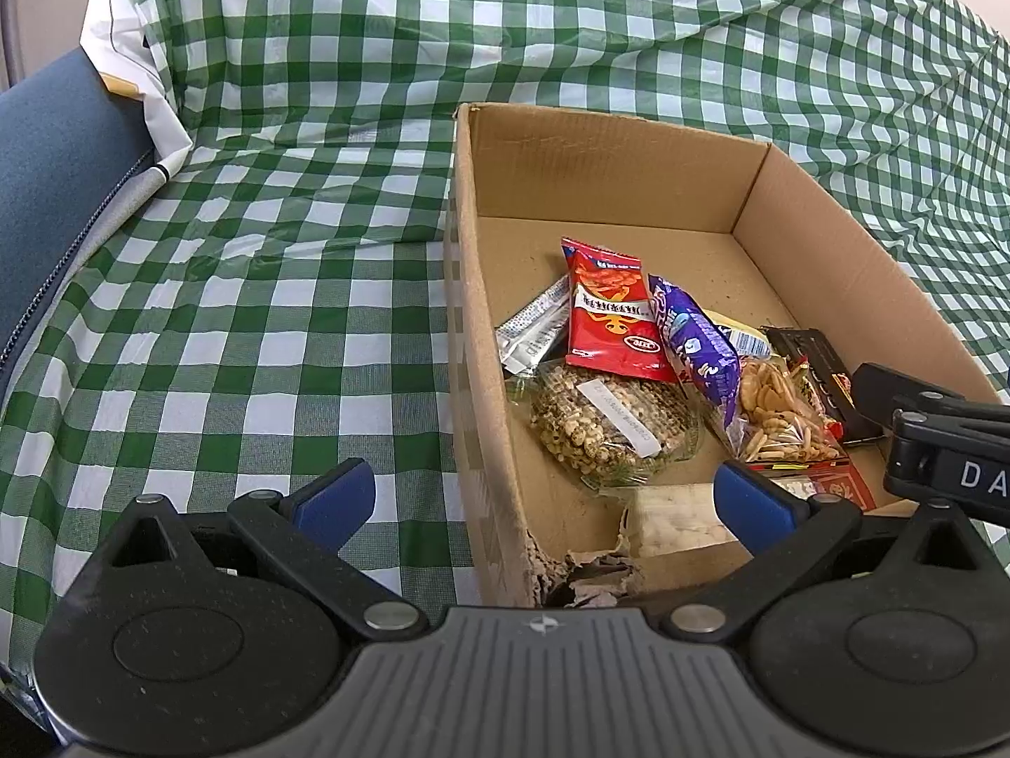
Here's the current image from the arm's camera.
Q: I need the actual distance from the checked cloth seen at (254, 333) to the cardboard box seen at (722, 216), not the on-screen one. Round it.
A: 42cm.
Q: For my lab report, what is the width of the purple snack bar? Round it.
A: 3cm.
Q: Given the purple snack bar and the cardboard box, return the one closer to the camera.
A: The purple snack bar.
